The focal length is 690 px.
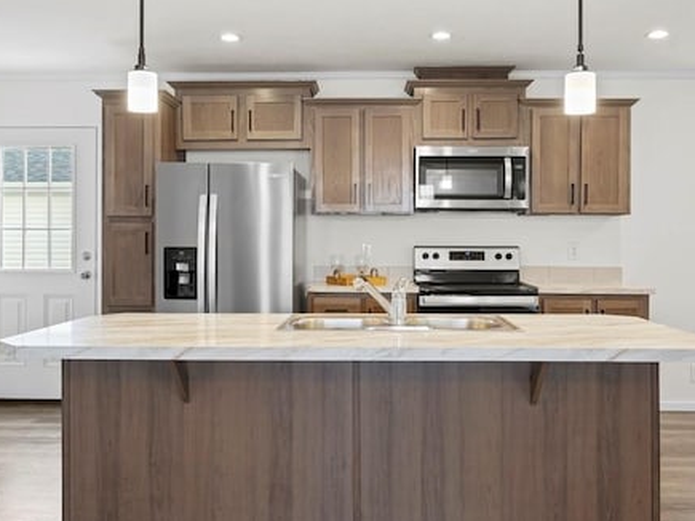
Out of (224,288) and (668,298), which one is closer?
(224,288)

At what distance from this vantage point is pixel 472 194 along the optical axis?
4.61 metres

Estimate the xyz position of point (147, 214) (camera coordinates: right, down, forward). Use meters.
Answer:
(-1.29, -0.30, 4.48)

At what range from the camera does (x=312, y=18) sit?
3.66 m

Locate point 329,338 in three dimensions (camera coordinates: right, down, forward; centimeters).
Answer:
(-5, 24, 213)

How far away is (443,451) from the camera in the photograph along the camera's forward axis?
2.24 metres

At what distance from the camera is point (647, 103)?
4.87 metres

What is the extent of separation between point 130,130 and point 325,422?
2931mm

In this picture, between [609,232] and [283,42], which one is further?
[609,232]

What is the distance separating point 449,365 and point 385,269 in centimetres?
277

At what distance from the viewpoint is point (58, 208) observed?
5.02 metres

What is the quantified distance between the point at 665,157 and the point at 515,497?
3508 millimetres

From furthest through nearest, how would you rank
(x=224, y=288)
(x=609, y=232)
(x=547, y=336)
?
(x=609, y=232) → (x=224, y=288) → (x=547, y=336)

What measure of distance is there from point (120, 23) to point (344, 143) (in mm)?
1580

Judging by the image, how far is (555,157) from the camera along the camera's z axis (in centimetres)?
458

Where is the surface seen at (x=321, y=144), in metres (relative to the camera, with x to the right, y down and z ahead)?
(-0.17, -0.78, 4.64)

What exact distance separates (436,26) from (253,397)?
2.45m

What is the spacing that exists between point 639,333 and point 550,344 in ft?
1.35

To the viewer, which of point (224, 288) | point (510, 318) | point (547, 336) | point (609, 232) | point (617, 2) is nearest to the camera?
point (547, 336)

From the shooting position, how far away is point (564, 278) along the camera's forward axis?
194 inches

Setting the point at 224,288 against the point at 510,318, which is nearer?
the point at 510,318

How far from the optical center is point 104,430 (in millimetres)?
2282

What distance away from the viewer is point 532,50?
4281mm
